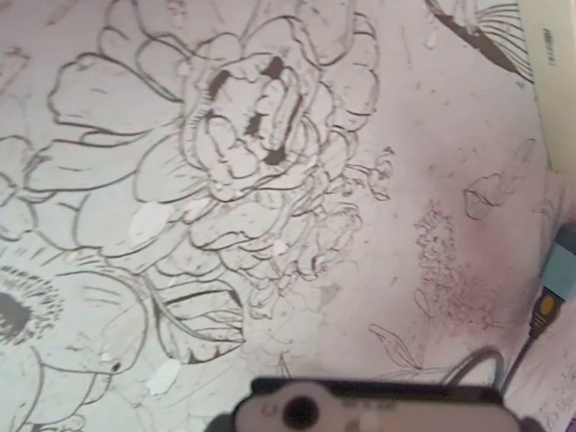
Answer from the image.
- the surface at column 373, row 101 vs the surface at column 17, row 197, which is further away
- My answer is the surface at column 373, row 101.
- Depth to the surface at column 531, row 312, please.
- 17 inches or so.
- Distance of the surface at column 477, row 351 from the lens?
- I'd estimate 16 inches.
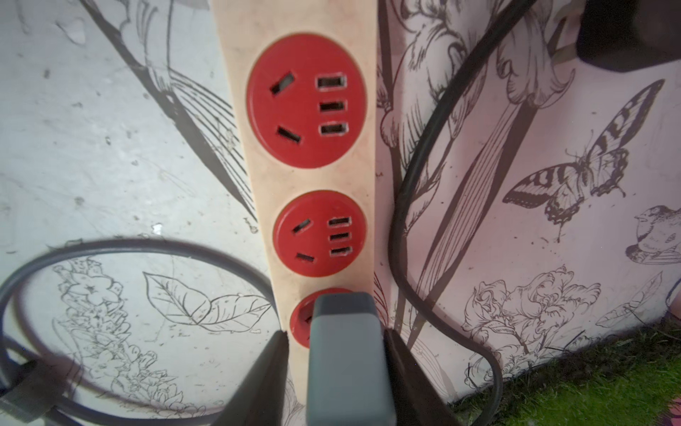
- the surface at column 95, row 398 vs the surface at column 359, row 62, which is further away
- My answer is the surface at column 95, row 398.
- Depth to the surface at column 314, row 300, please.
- 4 inches or so.
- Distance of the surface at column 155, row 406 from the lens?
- I'd estimate 6 inches.
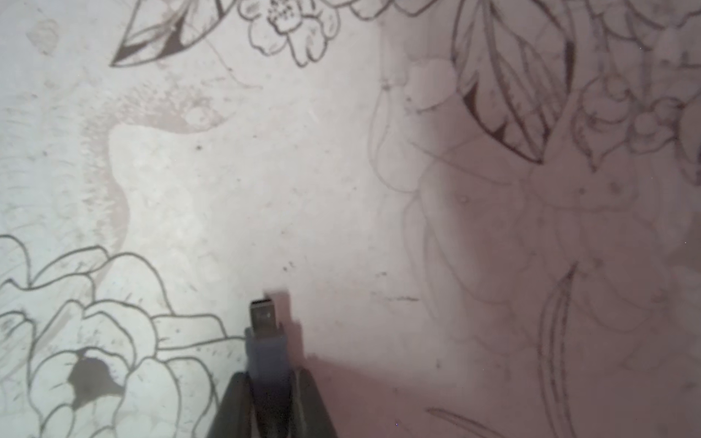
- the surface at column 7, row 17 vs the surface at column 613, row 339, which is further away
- My answer is the surface at column 613, row 339.
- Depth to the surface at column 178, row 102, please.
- 3 inches or so.
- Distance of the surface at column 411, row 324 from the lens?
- I'd estimate 4 inches.
